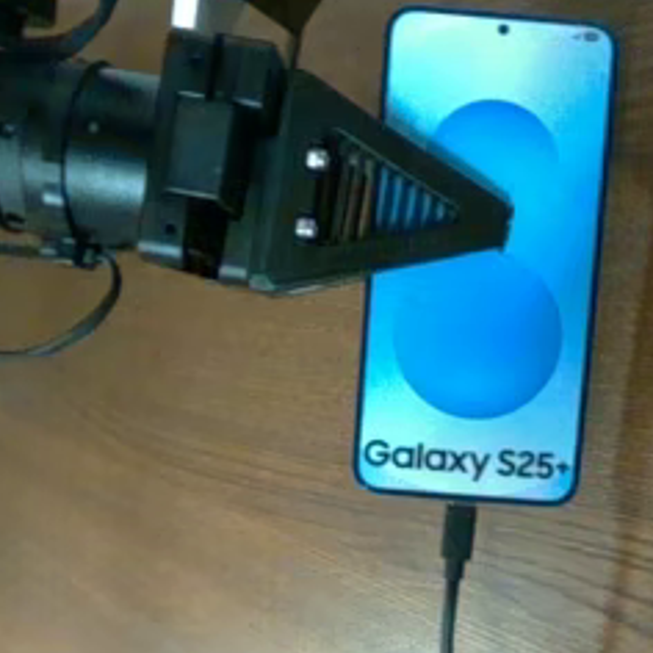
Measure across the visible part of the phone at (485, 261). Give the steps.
True size ≈ 15.6 cm
Edge pixels: (466, 500), (505, 14)
Size in pixels = √((505 - 466)² + (500 - 14)²) = 488 px
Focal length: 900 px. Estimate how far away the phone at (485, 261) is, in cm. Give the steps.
Distance from the camera = focal length · true size / size in pixels = 900 · 15.6 / 488 = 28.8 cm
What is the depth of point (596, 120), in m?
0.29
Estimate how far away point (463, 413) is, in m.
0.30
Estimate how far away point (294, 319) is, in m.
0.46
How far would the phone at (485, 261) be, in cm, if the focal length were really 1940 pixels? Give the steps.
Distance from the camera = focal length · true size / size in pixels = 1940 · 15.6 / 488 = 62.0 cm
